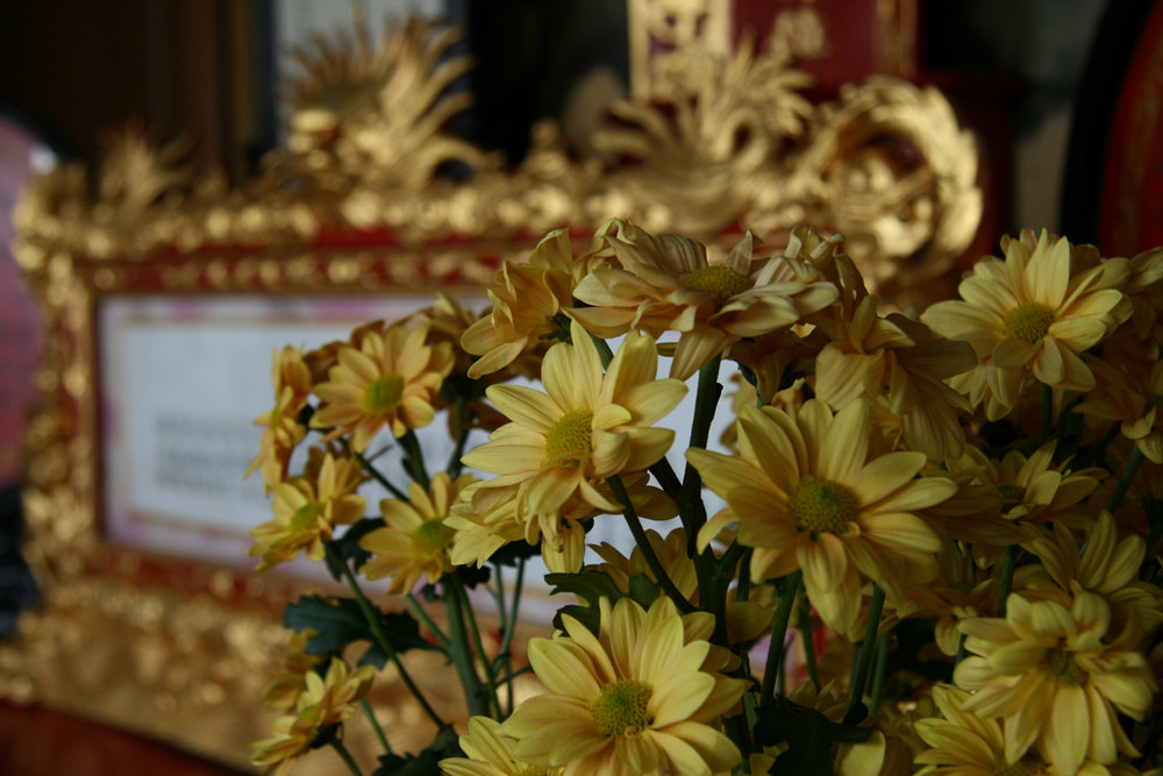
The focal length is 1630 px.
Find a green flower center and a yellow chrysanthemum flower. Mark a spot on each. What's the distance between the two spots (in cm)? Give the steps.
Green flower center: pixel (822, 506), depth ~ 37.0 cm
Yellow chrysanthemum flower: pixel (694, 294), depth ~ 37.3 cm
Gap across the image ~ 5.6 cm
Depth gap = 37.3 - 37.0 = 0.3 cm
Total distance = sqrt(gap across the image**2 + depth gap**2) = sqrt(5.6**2 + 0.3**2) = 5.6 cm
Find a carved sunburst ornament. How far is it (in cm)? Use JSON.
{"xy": [380, 106], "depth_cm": 101.4}
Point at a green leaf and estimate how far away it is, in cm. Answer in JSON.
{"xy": [351, 627], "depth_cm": 50.8}
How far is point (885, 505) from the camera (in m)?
0.371
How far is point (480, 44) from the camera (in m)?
1.015
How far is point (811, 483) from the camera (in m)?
0.374
